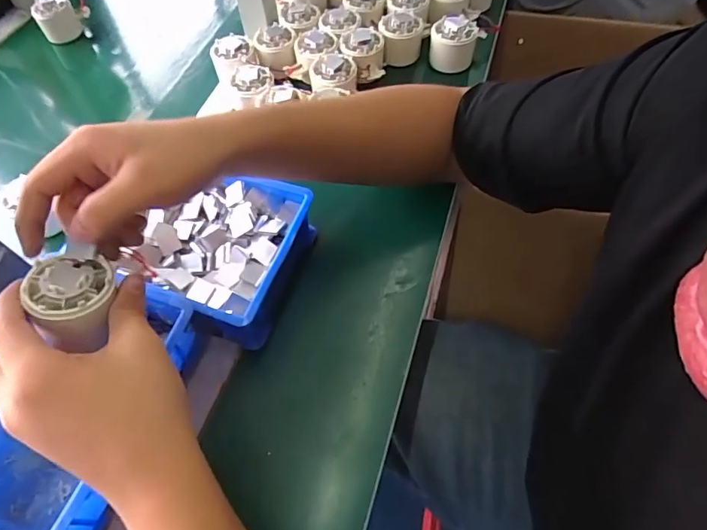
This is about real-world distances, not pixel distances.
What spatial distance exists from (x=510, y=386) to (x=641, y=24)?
2.089ft

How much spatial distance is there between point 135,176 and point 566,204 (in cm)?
34.6

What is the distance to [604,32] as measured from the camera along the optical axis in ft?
2.623

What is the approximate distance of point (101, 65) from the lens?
2.664 ft

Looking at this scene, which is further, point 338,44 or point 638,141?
point 338,44

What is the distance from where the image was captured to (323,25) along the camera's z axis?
611 millimetres

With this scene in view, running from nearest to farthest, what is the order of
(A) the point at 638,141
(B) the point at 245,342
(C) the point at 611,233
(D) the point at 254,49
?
(A) the point at 638,141, (C) the point at 611,233, (B) the point at 245,342, (D) the point at 254,49

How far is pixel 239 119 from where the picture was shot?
34.0 cm

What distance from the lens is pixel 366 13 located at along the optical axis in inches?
25.03

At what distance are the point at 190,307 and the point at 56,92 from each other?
0.777 meters

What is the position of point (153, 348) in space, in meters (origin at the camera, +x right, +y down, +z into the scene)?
(-0.124, 0.051, 0.291)

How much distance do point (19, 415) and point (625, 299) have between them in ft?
1.200

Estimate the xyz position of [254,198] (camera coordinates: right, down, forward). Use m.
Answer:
(-0.096, -0.065, 0.450)

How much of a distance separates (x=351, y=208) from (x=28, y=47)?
0.680m

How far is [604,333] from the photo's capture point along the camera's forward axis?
35.1 cm

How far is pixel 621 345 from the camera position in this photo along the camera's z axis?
0.330 meters

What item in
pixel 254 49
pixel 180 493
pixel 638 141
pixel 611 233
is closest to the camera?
pixel 180 493

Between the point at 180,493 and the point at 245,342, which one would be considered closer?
the point at 180,493

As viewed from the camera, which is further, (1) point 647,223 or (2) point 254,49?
(2) point 254,49

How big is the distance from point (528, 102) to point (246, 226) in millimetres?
264

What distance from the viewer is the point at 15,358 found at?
25.5 centimetres

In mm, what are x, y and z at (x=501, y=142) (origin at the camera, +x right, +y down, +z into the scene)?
(117, -99, 387)

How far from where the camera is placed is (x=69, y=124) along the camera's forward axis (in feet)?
2.946
